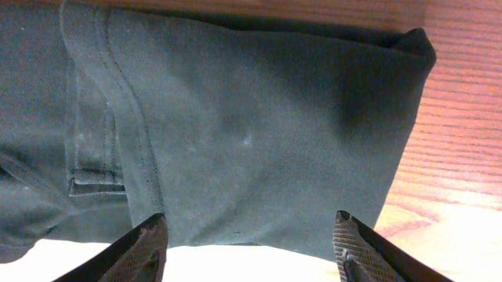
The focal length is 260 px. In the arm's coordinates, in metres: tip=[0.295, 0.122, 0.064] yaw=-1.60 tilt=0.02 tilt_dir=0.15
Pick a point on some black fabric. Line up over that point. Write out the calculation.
Black fabric: pixel (239, 128)
Going straight down, the gripper lands at: (249, 146)
Gap right in the picture ≈ -0.006 m
Gap up in the picture ≈ 0.017 m
Picture right, in the arm's axes = (cos(yaw), sin(yaw)) = (cos(-1.60), sin(-1.60)) = (-0.029, -1.000)
Picture up, in the arm's axes = (-sin(yaw), cos(yaw)) = (1.000, -0.029)
Move = gap right × picture right + gap up × picture up = -0.006 × (-0.029, -1.000) + 0.017 × (1.000, -0.029) = (0.017, 0.006) m
Target = tip + move = (0.295, 0.122) + (0.017, 0.006) = (0.312, 0.128) m
Length of the move = √(0.017² + 0.006²) = 0.018 m
Lined up before moving (within 0.02 m)? 0.018 < 0.02, so yes
